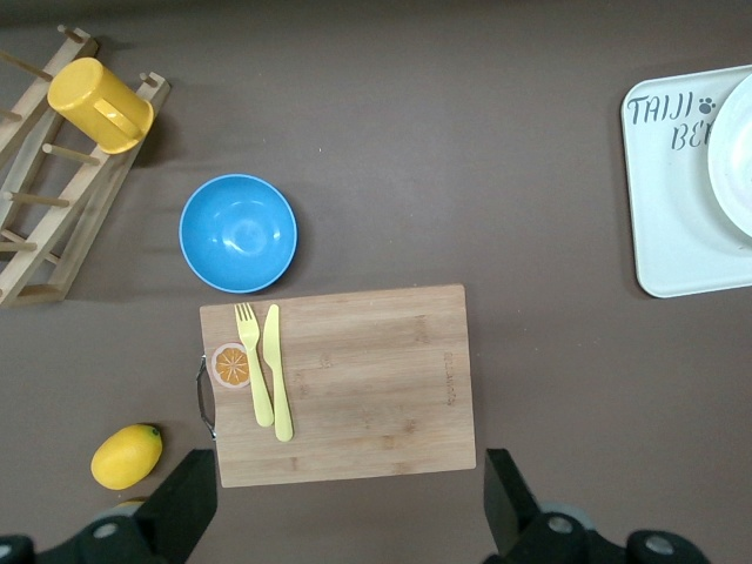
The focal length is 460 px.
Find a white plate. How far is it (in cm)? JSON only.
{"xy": [730, 147], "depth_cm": 55.8}
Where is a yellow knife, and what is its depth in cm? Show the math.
Location: (273, 355)
Opposite edges: (268, 312), (283, 440)
Span in the image = √((283 - 268)² + (440 - 312)²) = 129 px
Actual span ≈ 16.3 cm
Depth = focal length · actual span / span in the image = 460 · 16.3 / 129 = 58.1 cm
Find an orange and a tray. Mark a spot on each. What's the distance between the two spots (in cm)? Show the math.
Orange: at (230, 370), depth ≈ 56.5 cm
Tray: at (690, 249), depth ≈ 56.7 cm
Offset across the image ≈ 59.5 cm
Depth offset = 56.7 - 56.5 = 0.2 cm
Total distance = √(offset across the image² + depth offset²) = √(59.5² + 0.2²) = 59.5 cm
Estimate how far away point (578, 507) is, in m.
0.593
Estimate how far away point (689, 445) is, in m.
0.587
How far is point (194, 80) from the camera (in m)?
0.553
